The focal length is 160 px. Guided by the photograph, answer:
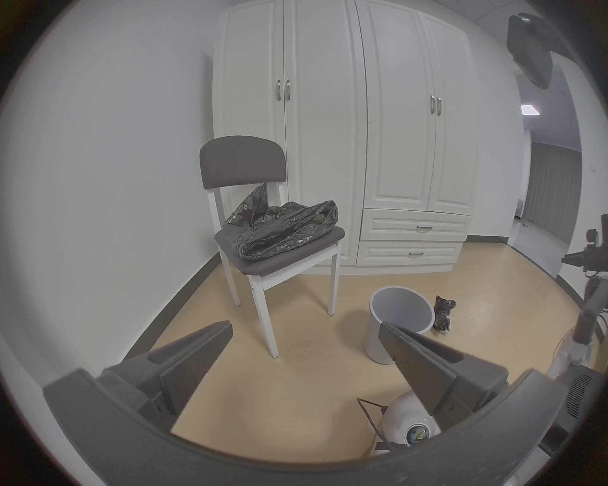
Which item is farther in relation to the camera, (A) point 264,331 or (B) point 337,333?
(B) point 337,333

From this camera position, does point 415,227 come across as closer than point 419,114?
No

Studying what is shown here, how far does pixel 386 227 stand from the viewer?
0.866 meters

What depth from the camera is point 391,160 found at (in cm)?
72.0

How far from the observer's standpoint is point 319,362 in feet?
1.765

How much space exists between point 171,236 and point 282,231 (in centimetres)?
72.0

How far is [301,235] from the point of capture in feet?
1.474

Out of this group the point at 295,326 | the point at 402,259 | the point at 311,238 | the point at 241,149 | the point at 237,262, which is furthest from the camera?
the point at 402,259

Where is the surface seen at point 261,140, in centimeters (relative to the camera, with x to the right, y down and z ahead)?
(-18.5, -45.5, 63.8)

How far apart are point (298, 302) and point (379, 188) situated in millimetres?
739

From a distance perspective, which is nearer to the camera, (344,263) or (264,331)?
(264,331)

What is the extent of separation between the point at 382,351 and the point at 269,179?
82.7cm

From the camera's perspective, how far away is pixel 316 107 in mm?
642

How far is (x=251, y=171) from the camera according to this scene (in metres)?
0.639

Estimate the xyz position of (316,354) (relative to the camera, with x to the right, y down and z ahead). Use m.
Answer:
(0.050, 0.436, 0.571)

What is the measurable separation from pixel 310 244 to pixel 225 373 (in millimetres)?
582

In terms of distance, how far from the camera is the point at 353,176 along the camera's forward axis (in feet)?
2.546

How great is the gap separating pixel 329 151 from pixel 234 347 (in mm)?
993

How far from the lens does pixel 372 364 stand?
20.09 inches

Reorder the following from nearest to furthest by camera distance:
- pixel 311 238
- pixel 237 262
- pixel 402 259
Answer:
pixel 237 262, pixel 311 238, pixel 402 259

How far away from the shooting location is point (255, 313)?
0.770 m

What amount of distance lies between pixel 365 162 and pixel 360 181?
0.097 metres

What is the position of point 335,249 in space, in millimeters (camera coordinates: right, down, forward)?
(115, 19, 597)
